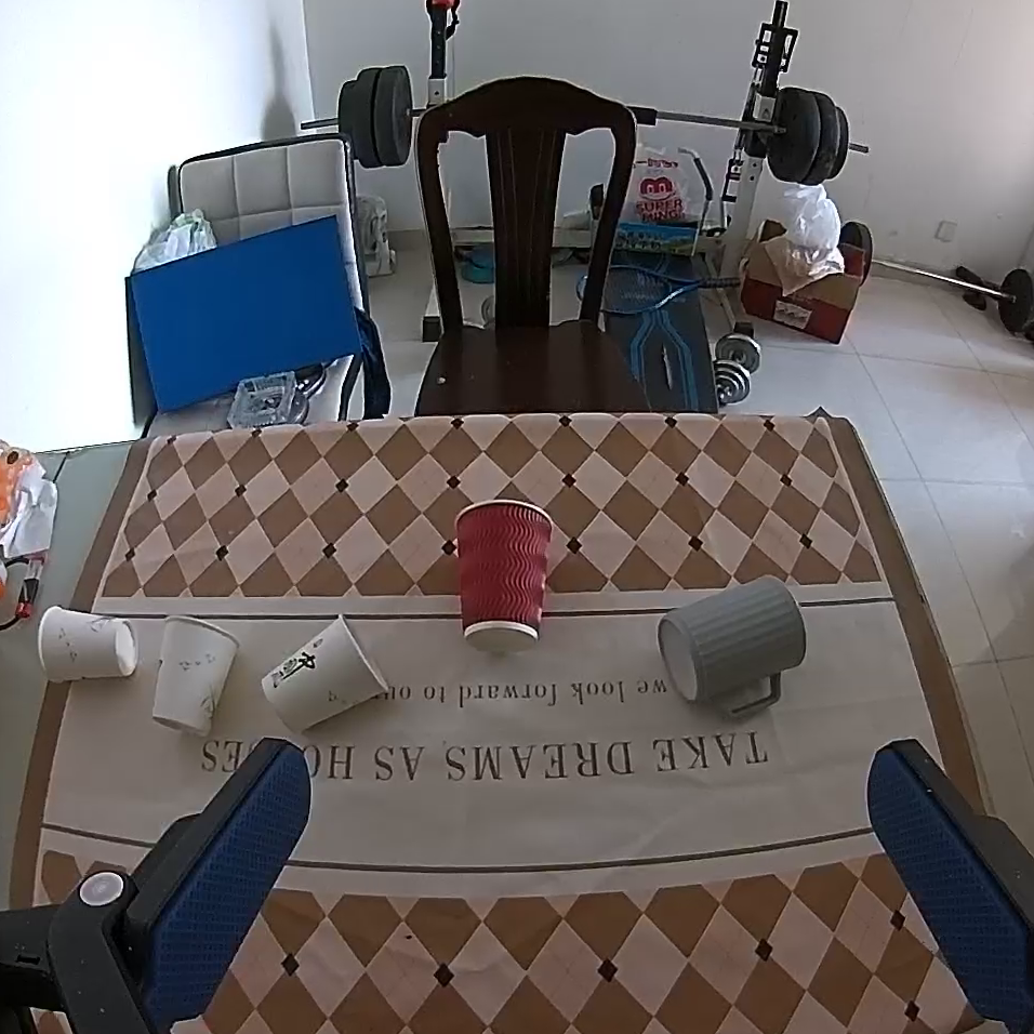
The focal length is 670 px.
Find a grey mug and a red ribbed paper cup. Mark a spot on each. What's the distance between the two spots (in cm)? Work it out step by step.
Grey mug: at (733, 643), depth ≈ 51.7 cm
Red ribbed paper cup: at (505, 575), depth ≈ 54.9 cm
Offset in the image plane ≈ 19.1 cm
Depth offset = 54.9 − 51.7 = 3.2 cm
Distance = √(offset in the image plane² + depth offset²) = √(19.1² + 3.2²) = 19.4 cm
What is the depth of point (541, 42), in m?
1.70
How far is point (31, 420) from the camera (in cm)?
75.5
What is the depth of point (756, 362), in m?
1.91
